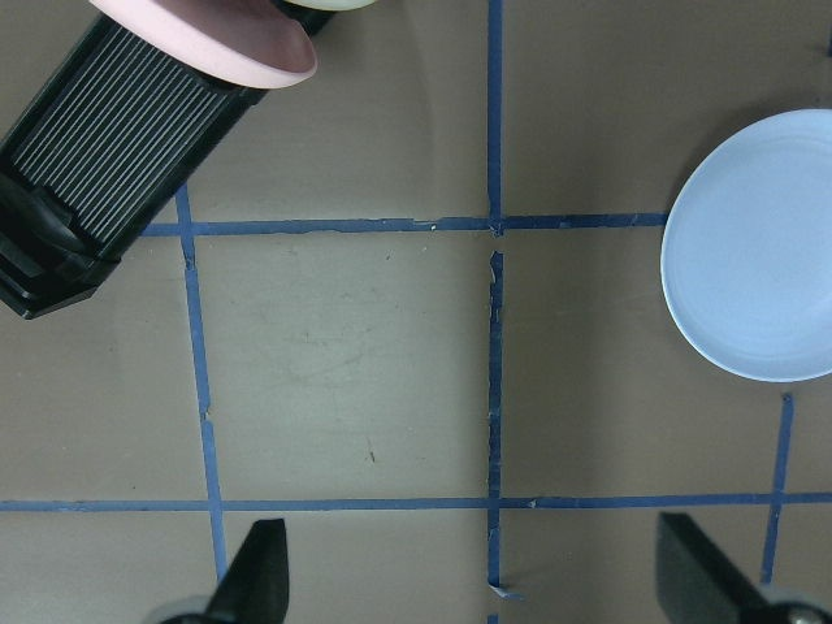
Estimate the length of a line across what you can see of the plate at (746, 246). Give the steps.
Physical span: about 18.8 cm
Edge pixels: (746, 128), (746, 376)
Apparent span = 376 - 128 = 248 px
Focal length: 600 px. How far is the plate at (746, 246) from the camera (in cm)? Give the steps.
Distance = focal length * physical span / apparent span = 600 * 18.8 / 248 = 45.5 cm
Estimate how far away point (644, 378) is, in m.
0.493
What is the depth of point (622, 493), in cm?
51.6
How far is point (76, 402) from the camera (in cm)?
50.5
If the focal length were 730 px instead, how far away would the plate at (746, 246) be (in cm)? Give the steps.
Distance = focal length * physical span / apparent span = 730 * 18.8 / 248 = 55.3 cm
